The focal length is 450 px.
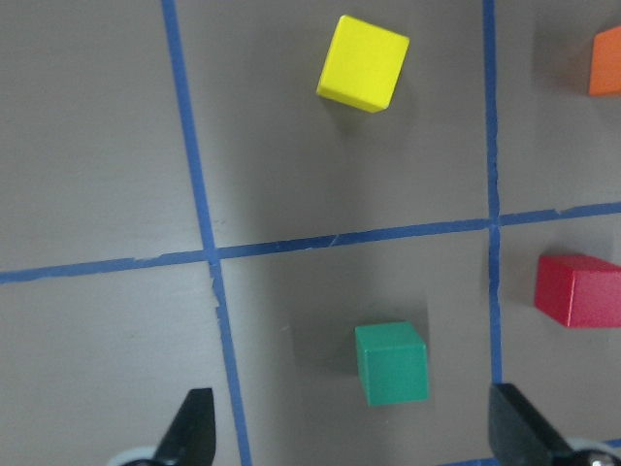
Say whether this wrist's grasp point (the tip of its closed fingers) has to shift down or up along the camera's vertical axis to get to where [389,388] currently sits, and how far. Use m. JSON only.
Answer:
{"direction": "down", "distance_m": 0.064}

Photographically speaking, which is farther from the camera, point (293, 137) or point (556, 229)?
point (556, 229)

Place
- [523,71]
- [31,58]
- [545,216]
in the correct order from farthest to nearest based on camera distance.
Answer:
[545,216], [523,71], [31,58]

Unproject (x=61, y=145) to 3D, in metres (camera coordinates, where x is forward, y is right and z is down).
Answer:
(0.349, -0.195, -0.070)

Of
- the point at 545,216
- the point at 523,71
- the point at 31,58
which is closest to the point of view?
the point at 31,58

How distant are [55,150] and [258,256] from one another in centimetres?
17.8

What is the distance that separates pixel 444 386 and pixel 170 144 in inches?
12.59

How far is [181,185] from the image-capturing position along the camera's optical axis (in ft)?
1.185

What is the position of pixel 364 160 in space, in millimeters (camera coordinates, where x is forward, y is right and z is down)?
(367, 42, -60)

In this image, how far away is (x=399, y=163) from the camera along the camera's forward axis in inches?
14.54

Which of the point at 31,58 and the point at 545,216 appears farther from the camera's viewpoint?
the point at 545,216

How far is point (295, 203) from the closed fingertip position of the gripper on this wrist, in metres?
0.227

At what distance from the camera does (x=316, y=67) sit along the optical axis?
350mm

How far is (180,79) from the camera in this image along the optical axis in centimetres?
34.5

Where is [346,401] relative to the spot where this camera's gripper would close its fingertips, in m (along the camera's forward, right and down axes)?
(0.249, 0.018, 0.094)

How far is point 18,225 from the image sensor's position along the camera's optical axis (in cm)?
35.9

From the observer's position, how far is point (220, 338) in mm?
389

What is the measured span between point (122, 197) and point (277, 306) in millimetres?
155

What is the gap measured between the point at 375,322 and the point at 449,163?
0.492 ft

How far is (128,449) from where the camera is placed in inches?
15.93

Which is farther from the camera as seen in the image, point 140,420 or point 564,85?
point 140,420

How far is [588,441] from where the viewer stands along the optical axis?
436mm

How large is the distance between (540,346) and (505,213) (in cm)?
13.2

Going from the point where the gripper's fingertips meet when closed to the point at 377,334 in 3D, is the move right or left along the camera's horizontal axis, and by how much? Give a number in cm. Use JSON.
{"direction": "right", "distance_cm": 4.2}

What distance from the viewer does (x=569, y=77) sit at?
36.4 cm

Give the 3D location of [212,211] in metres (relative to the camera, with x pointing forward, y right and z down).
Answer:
(0.367, -0.082, -0.019)

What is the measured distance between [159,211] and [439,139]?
23.4cm
